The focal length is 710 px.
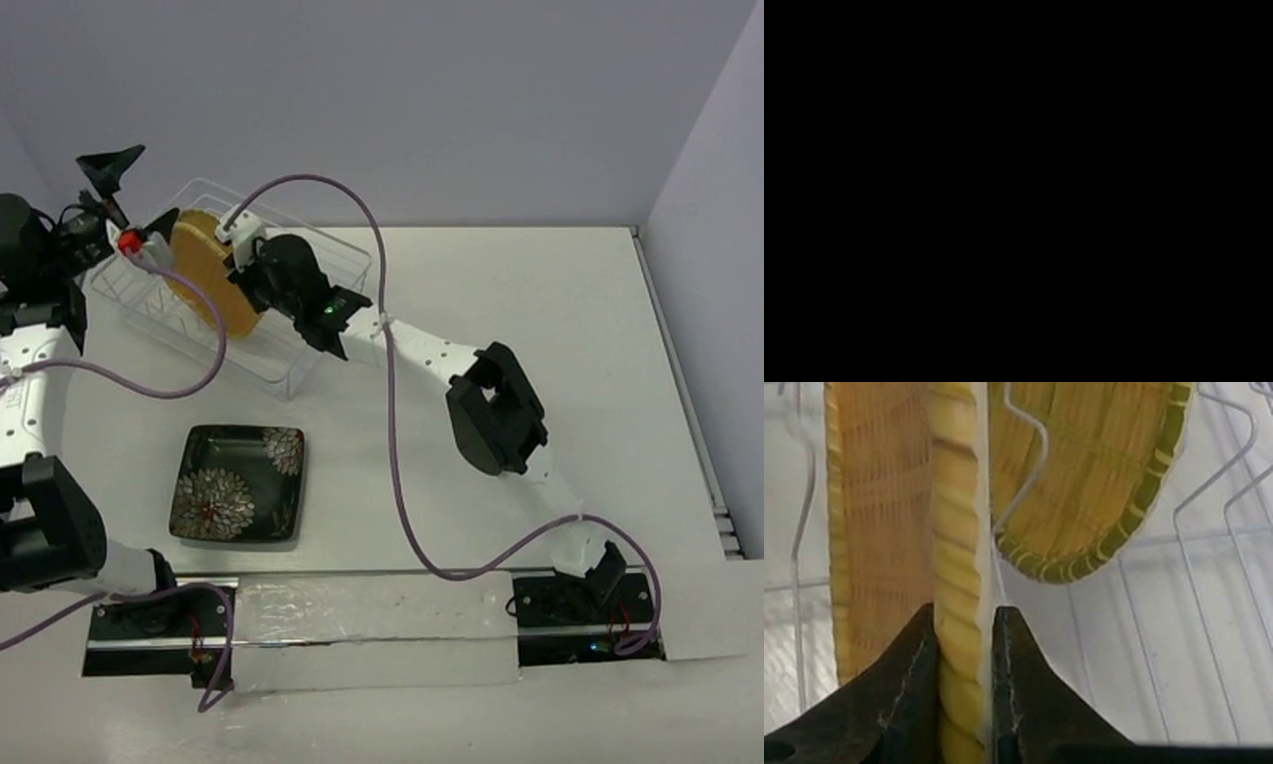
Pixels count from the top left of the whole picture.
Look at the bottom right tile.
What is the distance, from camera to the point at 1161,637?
34.6 centimetres

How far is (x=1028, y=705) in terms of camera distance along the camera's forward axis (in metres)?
0.09

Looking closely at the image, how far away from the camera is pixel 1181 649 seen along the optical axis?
0.35m

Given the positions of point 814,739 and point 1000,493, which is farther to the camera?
point 1000,493

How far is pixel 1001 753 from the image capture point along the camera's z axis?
0.263 feet

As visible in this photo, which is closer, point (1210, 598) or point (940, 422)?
point (940, 422)

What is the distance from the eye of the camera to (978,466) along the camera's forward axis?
0.11 metres

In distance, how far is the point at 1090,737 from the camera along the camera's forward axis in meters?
0.08

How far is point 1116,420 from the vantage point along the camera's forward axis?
0.24 metres

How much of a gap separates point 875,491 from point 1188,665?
0.19m

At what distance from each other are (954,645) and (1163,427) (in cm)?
13.2

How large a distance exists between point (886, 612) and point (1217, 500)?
22.6cm

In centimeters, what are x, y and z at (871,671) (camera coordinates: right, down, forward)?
(-2.2, 1.4, 10.5)

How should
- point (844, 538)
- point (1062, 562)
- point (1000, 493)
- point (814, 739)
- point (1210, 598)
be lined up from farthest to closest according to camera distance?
point (1210, 598)
point (1000, 493)
point (1062, 562)
point (844, 538)
point (814, 739)

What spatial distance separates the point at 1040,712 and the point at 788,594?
0.26 metres

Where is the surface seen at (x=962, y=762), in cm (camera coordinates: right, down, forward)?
(-0.9, 3.1, 11.7)

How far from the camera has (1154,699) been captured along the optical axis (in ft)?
1.10
